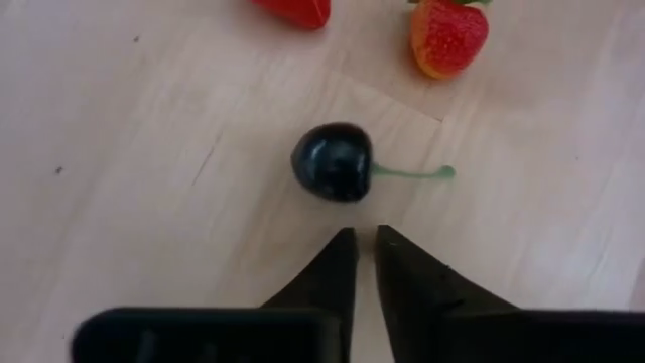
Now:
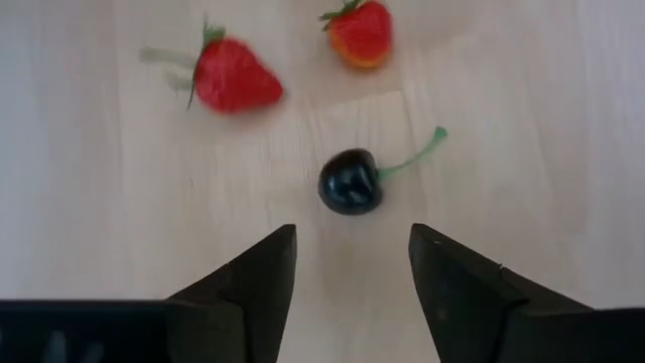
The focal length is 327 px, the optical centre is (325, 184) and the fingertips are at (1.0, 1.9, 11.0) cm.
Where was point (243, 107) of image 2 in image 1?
[268, 6]
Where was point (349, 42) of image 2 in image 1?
[432, 33]
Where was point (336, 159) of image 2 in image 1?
[338, 125]
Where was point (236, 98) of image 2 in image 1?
out of view
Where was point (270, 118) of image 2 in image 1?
[288, 43]
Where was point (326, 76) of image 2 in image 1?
[376, 49]
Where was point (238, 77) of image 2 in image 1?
out of view
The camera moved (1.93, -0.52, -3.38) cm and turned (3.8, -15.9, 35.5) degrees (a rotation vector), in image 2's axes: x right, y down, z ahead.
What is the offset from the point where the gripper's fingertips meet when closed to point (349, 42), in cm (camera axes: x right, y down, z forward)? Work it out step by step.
Match in image 1: (432, 33)
Lens distortion: small
Without the rotation = (432, 33) rotated by (-3.8, 15.9, -35.5) degrees = (418, -18)
Shift in x = 418 − 349 = 69 px
Pixels from centre = 418 − 325 = 93 px
Depth = (focal length × move right − pixels from centre × move ahead) / shift = (327 × 1.93 − 93 × (-3.38)) / 69 = (631.11 − (-314.34)) / 69 = 945.45 / 69 = 13.7 cm
Right of the camera = (x − centre x) × depth / focal length = (349 − 325) × 13.7 / 327 = 1.0 cm
Down from the camera = (y − centre y) × depth / focal length = (42 − 184) × 13.7 / 327 = -5.9 cm
Offset = (right, down, depth) − fingertips = (1.0, -5.9, 13.7) − (1.0, 1.9, 11.0) = (0.0, -7.8, 2.7) cm
Between the fingers? no
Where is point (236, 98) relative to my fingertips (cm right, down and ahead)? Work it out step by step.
Match in image 1: out of view, so can't triangulate
Depth by eye ≈ 13.6 cm
Right of the camera = (x − centre x) × depth / focal length = (236 − 325) × 13.6 / 327 = -3.7 cm
Down from the camera = (y − centre y) × depth / focal length = (98 − 184) × 13.6 / 327 = -3.6 cm
Offset = (right, down, depth) − fingertips = (-3.7, -3.6, 13.6) − (1.0, 1.9, 11.0) = (-4.7, -5.5, 2.6) cm
Between the fingers? no
